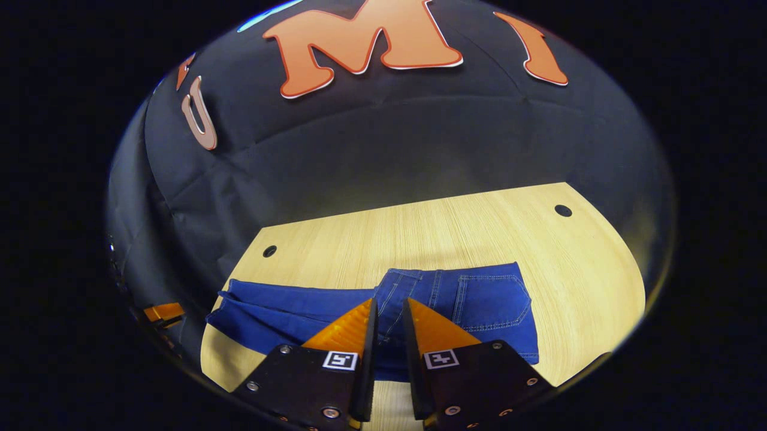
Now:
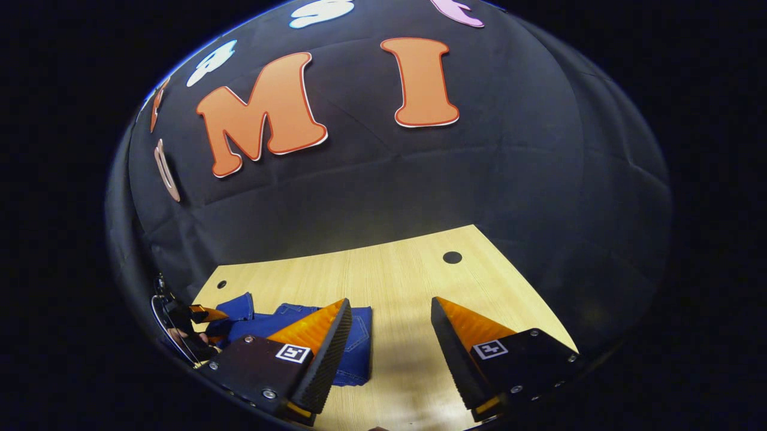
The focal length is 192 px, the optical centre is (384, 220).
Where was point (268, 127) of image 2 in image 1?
[384, 40]
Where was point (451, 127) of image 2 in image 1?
[564, 88]
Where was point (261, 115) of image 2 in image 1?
[374, 29]
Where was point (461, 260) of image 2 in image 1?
[572, 214]
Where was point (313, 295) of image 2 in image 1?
[422, 254]
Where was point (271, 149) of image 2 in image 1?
[386, 62]
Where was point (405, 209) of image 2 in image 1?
[522, 157]
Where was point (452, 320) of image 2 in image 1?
on the gripper
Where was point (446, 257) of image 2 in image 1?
[557, 210]
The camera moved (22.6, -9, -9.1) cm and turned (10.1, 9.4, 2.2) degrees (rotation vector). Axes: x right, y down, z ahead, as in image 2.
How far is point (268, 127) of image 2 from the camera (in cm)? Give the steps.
Same point in image 1: (384, 40)
Lens distortion: too large to triangulate
Estimated depth ≈ 34.6 cm
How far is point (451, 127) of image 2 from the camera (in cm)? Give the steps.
Same point in image 1: (564, 88)
Lens distortion: too large to triangulate
Estimated depth ≈ 40.4 cm
